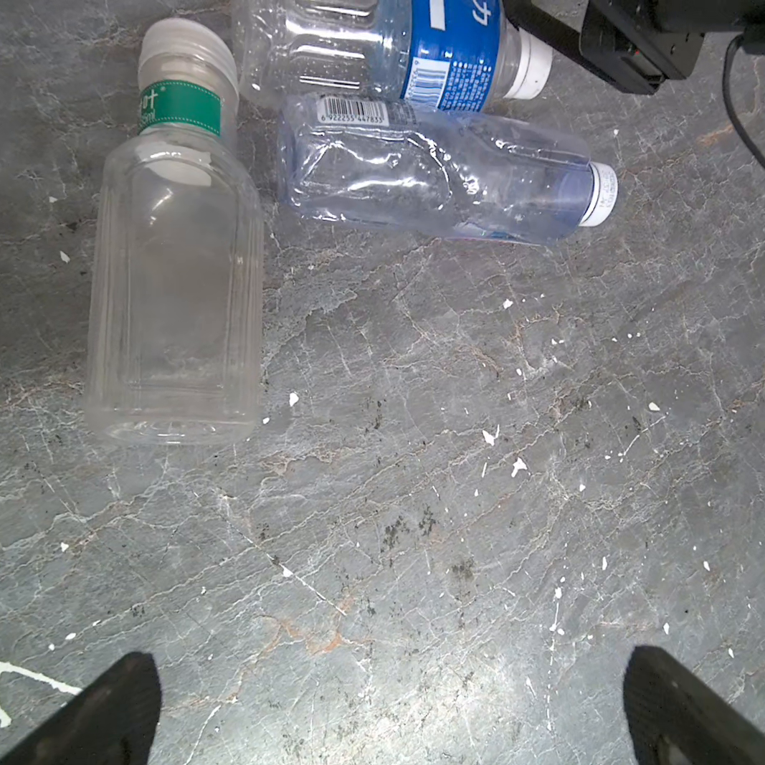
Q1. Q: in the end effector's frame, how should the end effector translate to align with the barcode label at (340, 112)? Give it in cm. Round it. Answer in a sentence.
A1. Centering the claw on the barcode label at (340, 112) means moving it 2 centimetres to the left and 10 centimetres up.

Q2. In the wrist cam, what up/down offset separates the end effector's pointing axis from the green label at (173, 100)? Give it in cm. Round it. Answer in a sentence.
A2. In the wrist view, the vertical jog that puts the tool tip in line with the green label at (173, 100) is 10 centimetres up.

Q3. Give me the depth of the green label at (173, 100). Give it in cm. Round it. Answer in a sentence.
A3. The green label at (173, 100) appears at a camera distance of 19 centimetres.

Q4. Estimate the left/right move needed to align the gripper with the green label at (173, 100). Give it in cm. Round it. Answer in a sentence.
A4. The off-center distance of the green label at (173, 100) from the gripper centerline is 9 centimetres to the left.

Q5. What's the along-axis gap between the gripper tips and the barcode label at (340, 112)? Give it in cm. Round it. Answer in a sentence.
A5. The gripper's remaining advance to be level with the barcode label at (340, 112) is 17 centimetres.

